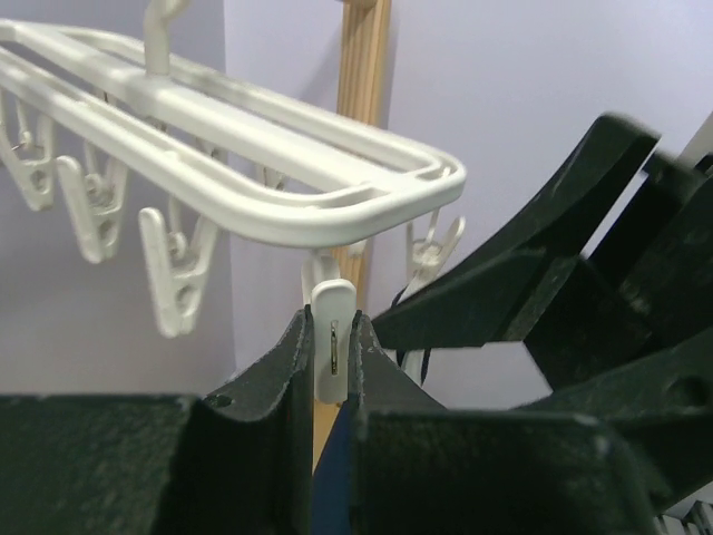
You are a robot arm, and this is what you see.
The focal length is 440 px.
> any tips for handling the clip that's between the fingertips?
Squeeze it gently near the top so it opens without swinging the whole frame.
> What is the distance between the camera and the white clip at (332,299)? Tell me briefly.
Estimated at 13.2 centimeters.
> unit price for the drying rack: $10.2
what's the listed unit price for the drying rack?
$10.2 per unit
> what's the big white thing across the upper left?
It's a plastic drying rack with clips hanging from it.
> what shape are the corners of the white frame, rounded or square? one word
Rounded
